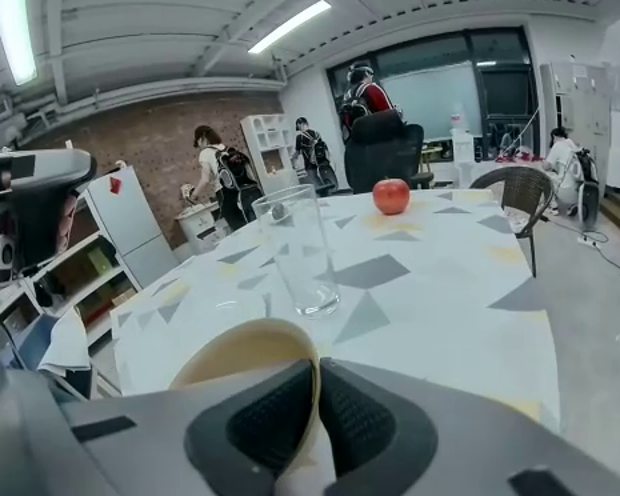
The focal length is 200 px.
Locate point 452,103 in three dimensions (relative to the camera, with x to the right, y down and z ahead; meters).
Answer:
(2.277, -2.398, 2.484)

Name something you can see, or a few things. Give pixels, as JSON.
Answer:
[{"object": "glass", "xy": [296, 250]}]

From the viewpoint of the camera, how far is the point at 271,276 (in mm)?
322

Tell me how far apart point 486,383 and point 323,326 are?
152 mm

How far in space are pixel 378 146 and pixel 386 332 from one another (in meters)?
1.270

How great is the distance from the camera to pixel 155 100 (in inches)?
85.35

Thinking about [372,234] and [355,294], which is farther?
[372,234]

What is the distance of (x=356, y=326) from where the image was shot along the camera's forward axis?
0.186 metres

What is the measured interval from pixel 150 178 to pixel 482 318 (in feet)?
11.127

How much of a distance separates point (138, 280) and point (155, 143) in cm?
190.2

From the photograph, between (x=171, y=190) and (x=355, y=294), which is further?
(x=171, y=190)

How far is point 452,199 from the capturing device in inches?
15.94

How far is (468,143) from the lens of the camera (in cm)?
223.2

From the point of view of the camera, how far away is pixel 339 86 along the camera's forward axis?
3.417 meters

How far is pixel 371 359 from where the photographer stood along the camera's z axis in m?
0.149

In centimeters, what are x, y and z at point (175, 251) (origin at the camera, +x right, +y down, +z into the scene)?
(-201.1, 2.8, 271.6)

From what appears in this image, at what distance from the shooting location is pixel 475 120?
239.7 centimetres

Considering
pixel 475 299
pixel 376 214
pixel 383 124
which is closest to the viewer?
pixel 475 299
